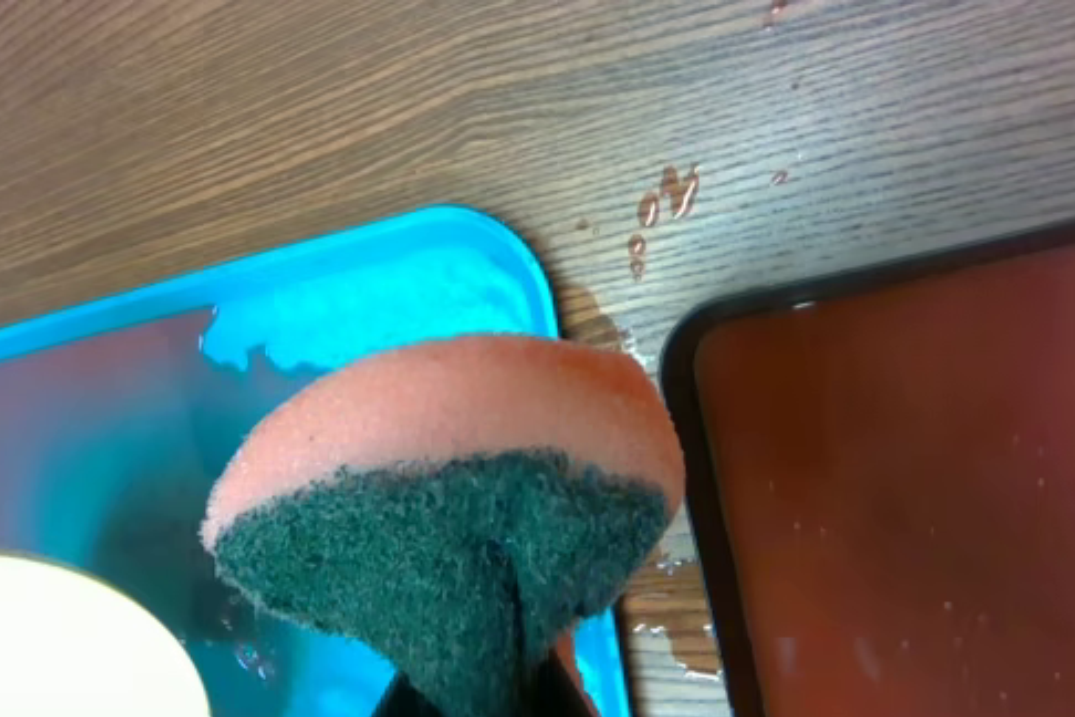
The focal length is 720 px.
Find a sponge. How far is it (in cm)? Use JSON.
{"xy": [450, 494], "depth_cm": 6.7}
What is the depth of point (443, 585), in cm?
7.0
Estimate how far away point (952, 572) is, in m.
0.26
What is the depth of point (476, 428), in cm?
6.9
